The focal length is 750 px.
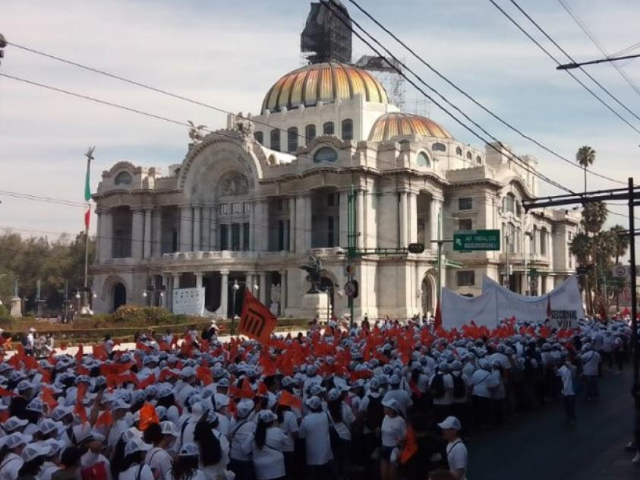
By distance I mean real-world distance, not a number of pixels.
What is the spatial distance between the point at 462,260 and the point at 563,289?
38.2m

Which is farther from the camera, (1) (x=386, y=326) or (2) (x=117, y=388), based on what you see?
(1) (x=386, y=326)

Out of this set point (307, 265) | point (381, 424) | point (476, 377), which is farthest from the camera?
point (307, 265)

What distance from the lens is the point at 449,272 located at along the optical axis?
68.0 meters

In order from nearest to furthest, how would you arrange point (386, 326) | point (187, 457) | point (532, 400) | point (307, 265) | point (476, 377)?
point (187, 457) < point (476, 377) < point (532, 400) < point (386, 326) < point (307, 265)

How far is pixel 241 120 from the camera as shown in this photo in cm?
6521

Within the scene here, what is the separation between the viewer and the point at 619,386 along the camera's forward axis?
857 inches

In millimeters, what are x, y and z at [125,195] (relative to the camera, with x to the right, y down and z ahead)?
(-18769, -4307, 74488)

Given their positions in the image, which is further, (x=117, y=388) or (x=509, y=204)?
(x=509, y=204)

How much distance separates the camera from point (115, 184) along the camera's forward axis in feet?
250

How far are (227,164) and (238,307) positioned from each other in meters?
13.0

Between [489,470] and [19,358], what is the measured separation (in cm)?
917

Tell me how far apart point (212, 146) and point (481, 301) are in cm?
4273

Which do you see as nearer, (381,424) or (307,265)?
(381,424)

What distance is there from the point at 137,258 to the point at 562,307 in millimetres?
51677

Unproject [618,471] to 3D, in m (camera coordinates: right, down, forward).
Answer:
(4.52, 3.50, 11.15)

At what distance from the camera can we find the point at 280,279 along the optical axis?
217 ft

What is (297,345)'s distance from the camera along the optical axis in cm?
1770

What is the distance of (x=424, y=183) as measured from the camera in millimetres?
64785

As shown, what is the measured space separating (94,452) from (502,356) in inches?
424

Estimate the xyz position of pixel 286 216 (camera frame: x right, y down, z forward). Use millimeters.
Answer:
(-2988, -2093, 68416)

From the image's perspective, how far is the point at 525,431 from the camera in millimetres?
14999

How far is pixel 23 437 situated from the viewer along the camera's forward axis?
7.14m
